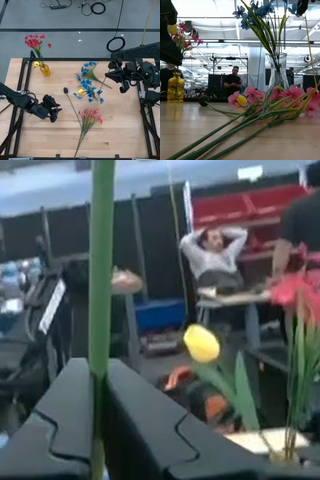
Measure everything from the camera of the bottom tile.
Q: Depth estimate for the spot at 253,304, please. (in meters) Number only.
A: 3.421
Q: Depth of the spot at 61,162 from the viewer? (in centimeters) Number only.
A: 429.1
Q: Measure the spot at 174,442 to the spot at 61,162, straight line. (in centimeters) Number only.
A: 464.8
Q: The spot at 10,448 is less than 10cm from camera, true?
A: Yes
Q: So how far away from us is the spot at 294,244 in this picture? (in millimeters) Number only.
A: 2872
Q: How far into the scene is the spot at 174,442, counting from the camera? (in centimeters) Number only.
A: 6.8
